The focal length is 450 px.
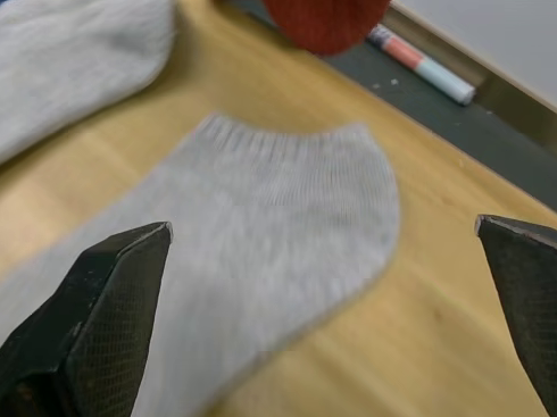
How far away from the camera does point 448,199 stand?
0.183 meters

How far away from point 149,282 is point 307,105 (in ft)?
0.428

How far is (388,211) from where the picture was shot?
0.558ft

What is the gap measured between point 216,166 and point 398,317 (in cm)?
8.9

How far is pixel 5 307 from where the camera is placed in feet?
0.488

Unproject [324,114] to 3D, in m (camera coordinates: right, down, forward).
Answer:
(0.021, -0.043, 0.199)

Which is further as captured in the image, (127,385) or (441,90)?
(441,90)

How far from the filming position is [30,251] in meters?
0.166

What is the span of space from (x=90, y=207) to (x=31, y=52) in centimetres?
8.4

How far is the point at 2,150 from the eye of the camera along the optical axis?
17.3 cm

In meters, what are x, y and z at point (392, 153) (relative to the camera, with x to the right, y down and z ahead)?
(0.050, -0.024, 0.192)

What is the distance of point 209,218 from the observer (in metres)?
0.167

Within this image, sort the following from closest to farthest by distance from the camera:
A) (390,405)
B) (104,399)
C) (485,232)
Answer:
1. (104,399)
2. (485,232)
3. (390,405)

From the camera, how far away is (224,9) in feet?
0.733

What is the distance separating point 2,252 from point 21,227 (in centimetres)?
1.1

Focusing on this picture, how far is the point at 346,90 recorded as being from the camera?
0.204 meters

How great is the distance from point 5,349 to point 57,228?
0.388 ft

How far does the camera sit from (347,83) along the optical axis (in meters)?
0.206

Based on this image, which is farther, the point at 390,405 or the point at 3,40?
the point at 3,40

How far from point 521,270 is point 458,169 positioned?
111 millimetres

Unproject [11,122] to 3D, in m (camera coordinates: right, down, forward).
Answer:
(-0.109, -0.035, 0.179)

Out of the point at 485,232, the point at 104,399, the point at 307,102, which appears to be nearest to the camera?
the point at 104,399

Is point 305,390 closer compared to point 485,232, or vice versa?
point 485,232
